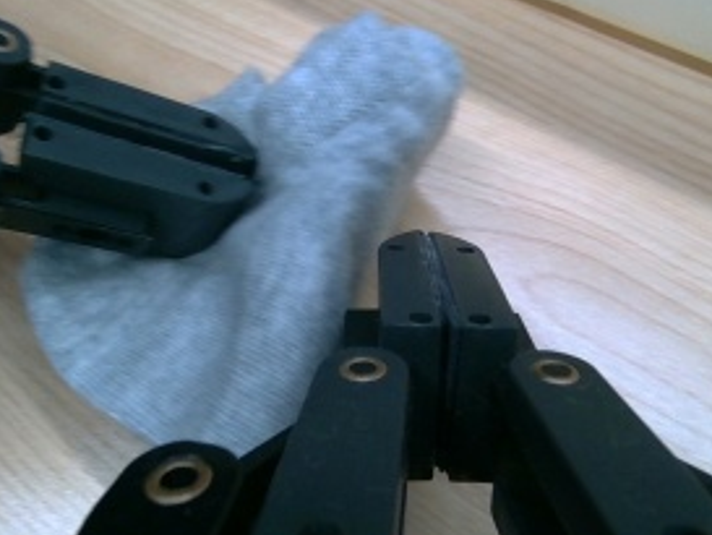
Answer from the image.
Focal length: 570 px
Prompt: Say which is nearer to the lens: point [9, 408] or point [530, 121].
Response: Point [9, 408].

Prompt: From where the camera sits, does point [298, 173] lie nearer than point [462, 186]?
Response: Yes.

Prompt: distance from camera to point [486, 382]?
Response: 7.4 centimetres.

Prompt: Checking: how far is point [653, 202] from my camera right now?
Response: 13.2 centimetres.

Prompt: Report the point-to-point distance between point [298, 173] and point [486, 382].
Response: 4.4 centimetres.

Prompt: Estimate depth: point [509, 178].
Response: 13.8 centimetres.

Prompt: What's the length of the vector from point [9, 408] to point [509, 178]?
Response: 12.1 centimetres.

